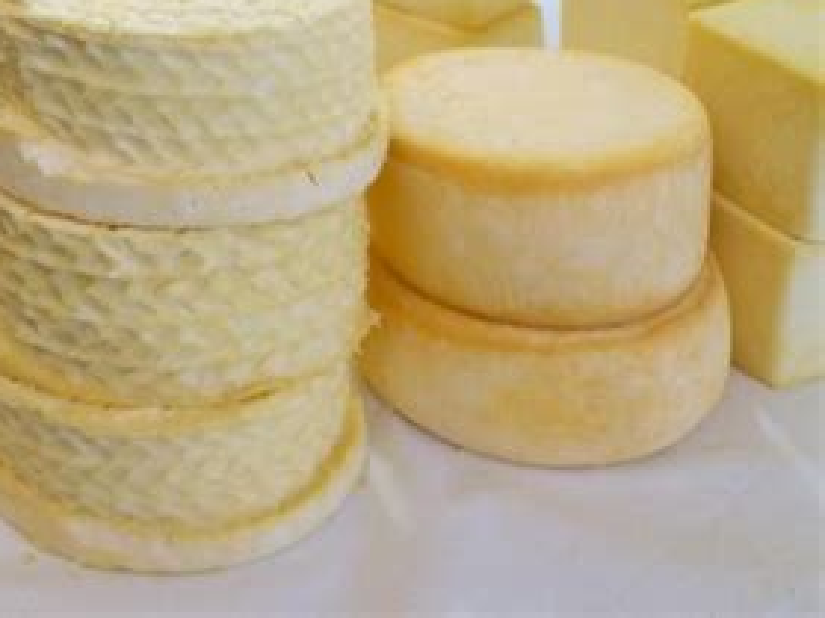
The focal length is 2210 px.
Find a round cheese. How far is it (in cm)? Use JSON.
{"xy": [172, 48], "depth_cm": 108.2}
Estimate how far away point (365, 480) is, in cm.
124.5
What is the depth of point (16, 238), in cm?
114.1
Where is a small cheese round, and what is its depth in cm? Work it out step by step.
Position in the image: (551, 377)
Edges: (365, 371), (725, 382)
Size in pixels = sqrt((725 - 365)^2 + (382 - 371)^2) = 360 px
True size: about 20.1 cm
Depth = focal length * true size / size in pixels = 2210 * 20.1 / 360 = 123.4 cm
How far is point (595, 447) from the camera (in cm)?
123.4
